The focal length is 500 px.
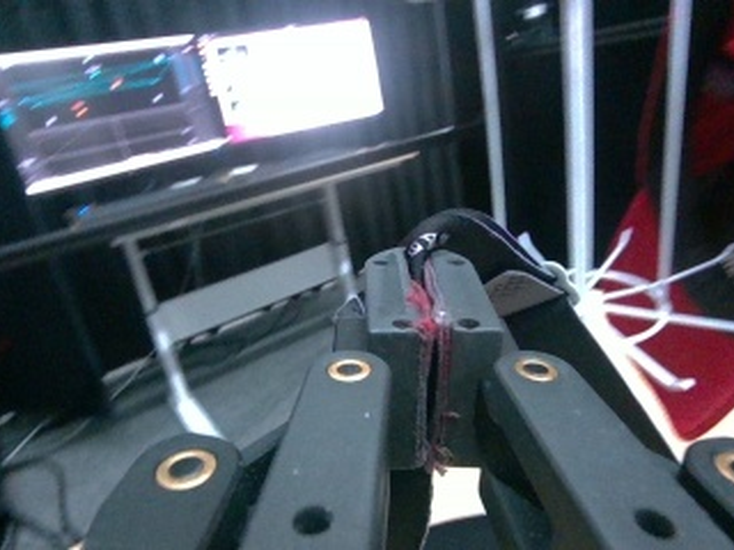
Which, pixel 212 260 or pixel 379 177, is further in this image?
pixel 379 177

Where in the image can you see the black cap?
(475, 234)

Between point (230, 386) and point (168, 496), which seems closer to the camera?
point (168, 496)

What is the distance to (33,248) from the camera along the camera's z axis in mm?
941

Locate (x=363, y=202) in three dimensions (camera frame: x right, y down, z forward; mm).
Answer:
(-19, -375, 2591)

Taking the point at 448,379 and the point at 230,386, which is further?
the point at 230,386

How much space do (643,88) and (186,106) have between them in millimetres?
1325

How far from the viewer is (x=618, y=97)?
138.7 centimetres

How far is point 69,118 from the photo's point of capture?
1383mm

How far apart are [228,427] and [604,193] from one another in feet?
4.688

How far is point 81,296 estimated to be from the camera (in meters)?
1.916

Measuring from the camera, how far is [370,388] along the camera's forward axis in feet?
0.226

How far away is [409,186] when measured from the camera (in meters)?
2.743

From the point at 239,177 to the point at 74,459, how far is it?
1048 millimetres

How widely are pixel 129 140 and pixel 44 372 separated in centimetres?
78.5

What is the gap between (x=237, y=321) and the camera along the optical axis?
2384mm

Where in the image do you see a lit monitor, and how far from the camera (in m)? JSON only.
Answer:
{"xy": [177, 88], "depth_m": 1.542}

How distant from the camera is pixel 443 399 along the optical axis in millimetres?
85

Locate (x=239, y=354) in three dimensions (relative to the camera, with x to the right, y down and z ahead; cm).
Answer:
(-53.7, 33.4, 209.9)
